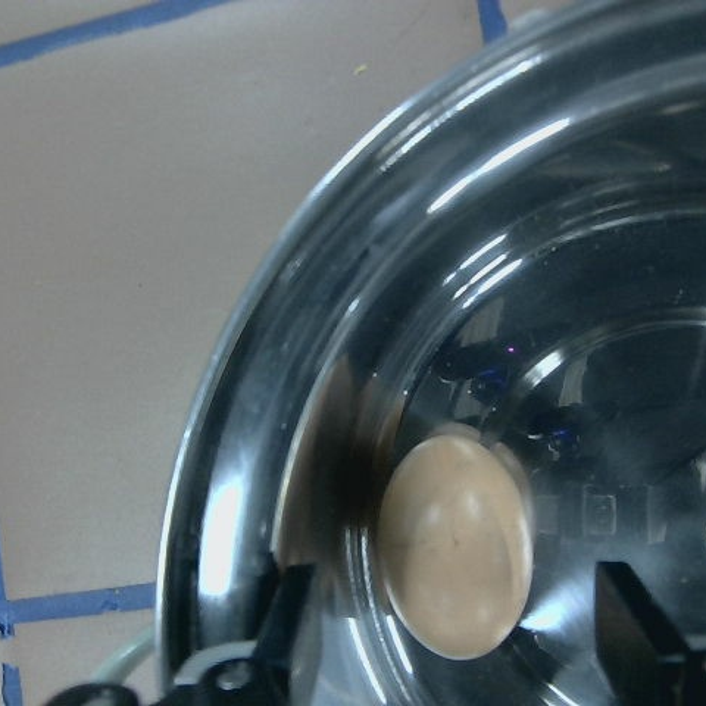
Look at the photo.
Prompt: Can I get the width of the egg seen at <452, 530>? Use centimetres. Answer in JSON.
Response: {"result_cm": 4.5}

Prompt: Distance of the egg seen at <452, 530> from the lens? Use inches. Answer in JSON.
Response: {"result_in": 7.2}

